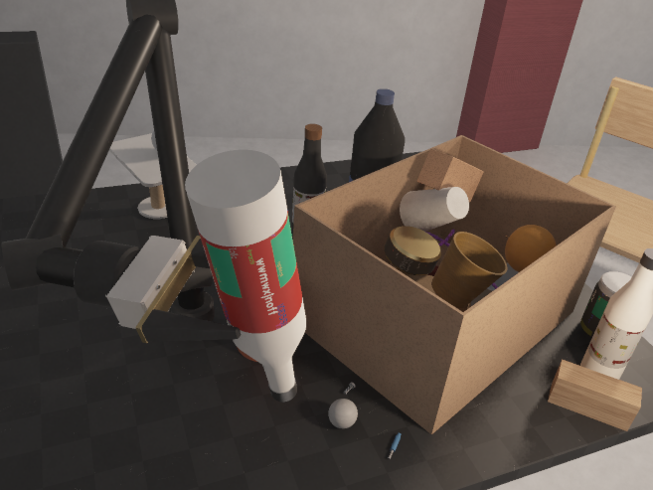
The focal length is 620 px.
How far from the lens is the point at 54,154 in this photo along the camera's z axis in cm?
267.0

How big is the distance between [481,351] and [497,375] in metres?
0.133

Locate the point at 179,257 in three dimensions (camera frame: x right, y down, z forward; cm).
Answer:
(-14.9, 1.3, 63.4)

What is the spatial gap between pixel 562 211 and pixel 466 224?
8.00 inches

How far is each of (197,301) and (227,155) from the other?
19.09 inches

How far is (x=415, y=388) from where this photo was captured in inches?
32.71

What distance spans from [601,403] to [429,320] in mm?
311

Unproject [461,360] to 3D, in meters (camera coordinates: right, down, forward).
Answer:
(0.173, 0.147, 0.784)

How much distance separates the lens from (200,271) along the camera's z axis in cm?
92.8

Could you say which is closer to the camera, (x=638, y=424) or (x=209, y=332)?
(x=209, y=332)

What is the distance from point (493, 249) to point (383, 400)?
266mm

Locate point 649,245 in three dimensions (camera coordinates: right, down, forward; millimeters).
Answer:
(1075, 0, 2031)

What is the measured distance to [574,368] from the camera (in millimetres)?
893

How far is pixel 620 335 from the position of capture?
879mm

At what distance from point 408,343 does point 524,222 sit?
15.82 inches

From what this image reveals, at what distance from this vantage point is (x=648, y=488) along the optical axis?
70.76 inches

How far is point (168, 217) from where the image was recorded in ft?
2.971

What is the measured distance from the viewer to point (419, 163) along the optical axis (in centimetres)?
105.8

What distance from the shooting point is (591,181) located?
2369 mm

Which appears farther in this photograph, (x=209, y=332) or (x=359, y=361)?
(x=359, y=361)
